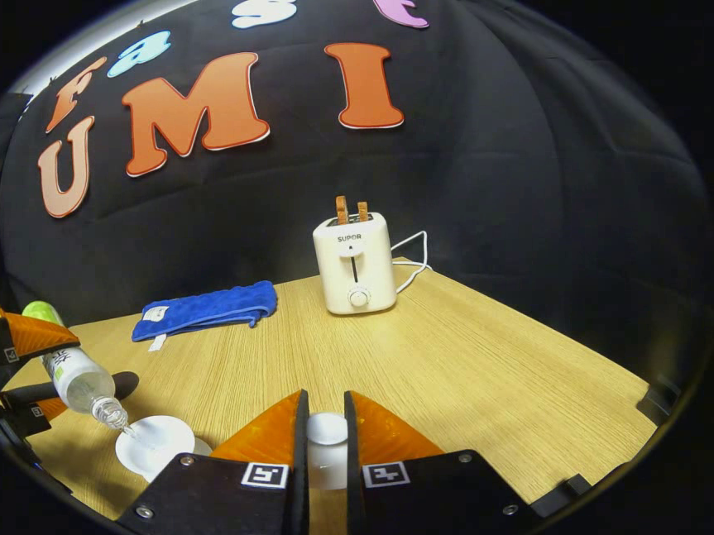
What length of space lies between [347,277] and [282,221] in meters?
0.282

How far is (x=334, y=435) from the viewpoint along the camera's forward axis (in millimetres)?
101

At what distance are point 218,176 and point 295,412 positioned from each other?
1.946 ft

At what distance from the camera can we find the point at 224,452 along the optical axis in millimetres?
68

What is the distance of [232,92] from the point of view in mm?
446

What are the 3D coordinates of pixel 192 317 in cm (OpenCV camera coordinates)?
(-33.0, 11.5, 45.6)

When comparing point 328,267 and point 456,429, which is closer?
point 456,429

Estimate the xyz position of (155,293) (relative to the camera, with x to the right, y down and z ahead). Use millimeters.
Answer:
(-537, 74, 564)

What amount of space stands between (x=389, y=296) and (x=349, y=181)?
0.343 m

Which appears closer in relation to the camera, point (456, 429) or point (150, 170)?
point (456, 429)

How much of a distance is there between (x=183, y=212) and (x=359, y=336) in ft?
1.686

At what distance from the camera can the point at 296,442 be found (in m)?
0.083

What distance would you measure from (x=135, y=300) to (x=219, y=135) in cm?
55.2

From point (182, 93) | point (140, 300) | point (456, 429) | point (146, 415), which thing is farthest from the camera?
point (140, 300)

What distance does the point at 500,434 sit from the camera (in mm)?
156

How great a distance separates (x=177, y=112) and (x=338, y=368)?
700 mm

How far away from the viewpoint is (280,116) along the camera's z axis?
0.505m

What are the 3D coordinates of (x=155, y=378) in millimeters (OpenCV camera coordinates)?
(-295, 188, 281)

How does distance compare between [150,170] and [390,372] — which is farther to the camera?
[150,170]

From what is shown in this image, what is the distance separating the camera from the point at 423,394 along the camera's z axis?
23.0cm

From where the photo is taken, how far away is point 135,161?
430 millimetres

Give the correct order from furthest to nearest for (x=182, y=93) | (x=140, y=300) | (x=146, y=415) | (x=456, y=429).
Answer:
(x=140, y=300)
(x=182, y=93)
(x=146, y=415)
(x=456, y=429)

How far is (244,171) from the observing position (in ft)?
1.755
